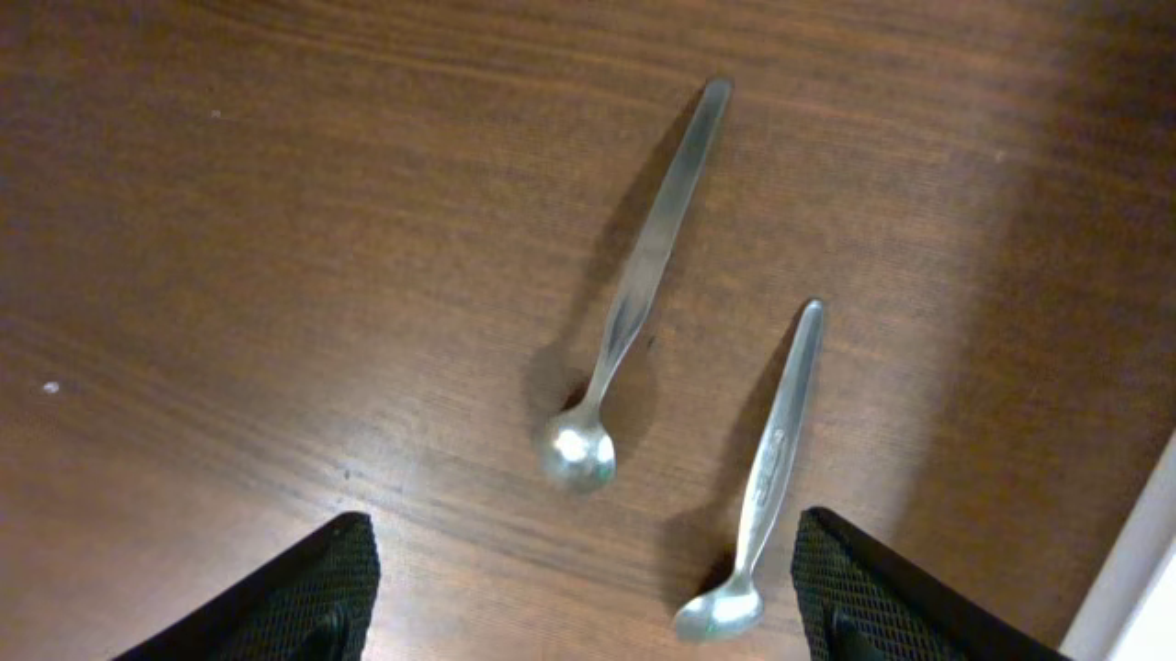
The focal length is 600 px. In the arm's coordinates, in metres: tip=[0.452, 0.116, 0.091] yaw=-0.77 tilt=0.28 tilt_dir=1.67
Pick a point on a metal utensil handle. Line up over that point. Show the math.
Metal utensil handle: at (631, 309)
Going straight down, the gripper lands at: (653, 355)
Error right in the picture ~ -0.007 m
Error up in the picture ~ 0.014 m
Picture right, in the arm's axes = (cos(yaw), sin(yaw)) = (cos(-0.77), sin(-0.77)) = (0.718, -0.696)
Picture up, in the arm's axes = (-sin(yaw), cos(yaw)) = (0.696, 0.718)
Move = error right * picture right + error up * picture up = -0.007 * (0.718, -0.696) + 0.014 * (0.696, 0.718) = (0.005, 0.015) m
Target = tip + move = (0.452, 0.116) + (0.005, 0.015) = (0.457, 0.131) m
Length of the move = sqrt(0.005**2 + 0.015**2) = 0.016 m
Lined up before the move (within 0.02 m)? 0.016 < 0.02, so yes
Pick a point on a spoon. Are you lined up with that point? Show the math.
Spoon: at (721, 614)
Going straight down, the gripper lands at: (653, 355)
Error right in the picture ~ 0.028 m
Error up in the picture ~ -0.089 m
Picture right, in the arm's axes = (cos(yaw), sin(yaw)) = (cos(-0.77), sin(-0.77)) = (0.718, -0.696)
Picture up, in the arm's axes = (-sin(yaw), cos(yaw)) = (0.696, 0.718)
Move = error right * picture right + error up * picture up = 0.028 * (0.718, -0.696) + (-0.089) * (0.696, 0.718) = (-0.042, -0.083) m
Target = tip + move = (0.452, 0.116) + (-0.042, -0.083) = (0.410, 0.033) m
Length of the move = sqrt((-0.042)**2 + (-0.083)**2) = 0.093 m
Lined up (within 0.02 m)? 0.093 >= 0.02, so no
